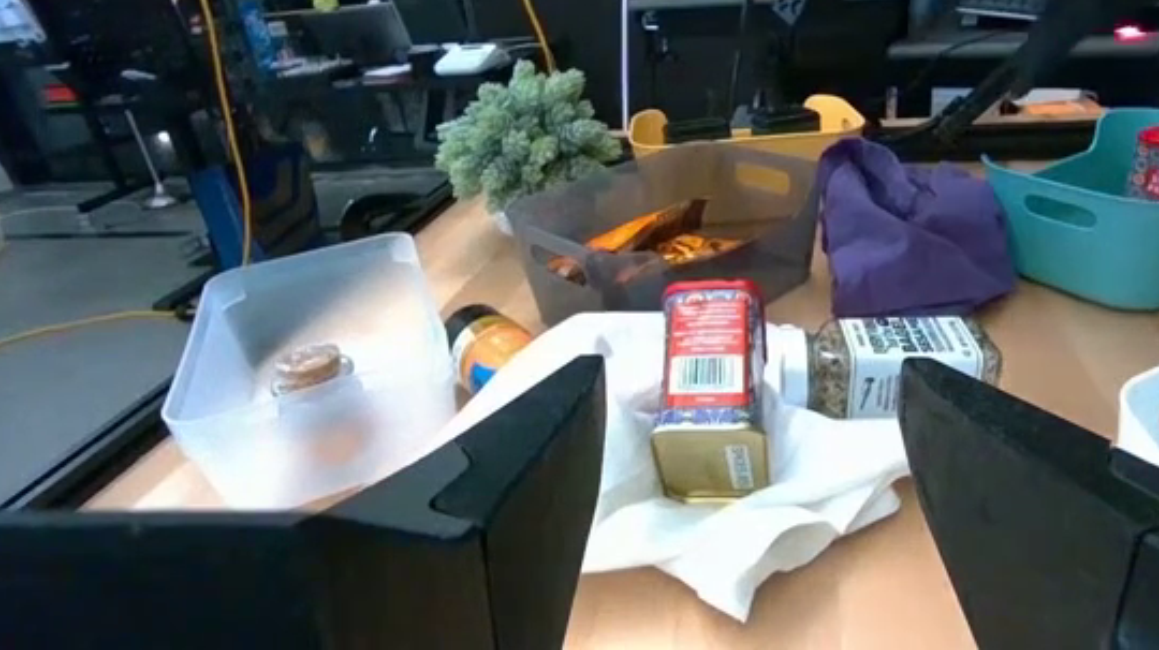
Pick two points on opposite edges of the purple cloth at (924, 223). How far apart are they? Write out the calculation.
True size ≈ 13.0 cm
Edges: (822, 229), (1005, 220)
Apparent size = √((1005 - 822)² + (229 - 220)²) = 183 px
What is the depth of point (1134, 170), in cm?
50.9
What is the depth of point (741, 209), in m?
0.577
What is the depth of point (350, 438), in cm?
34.3
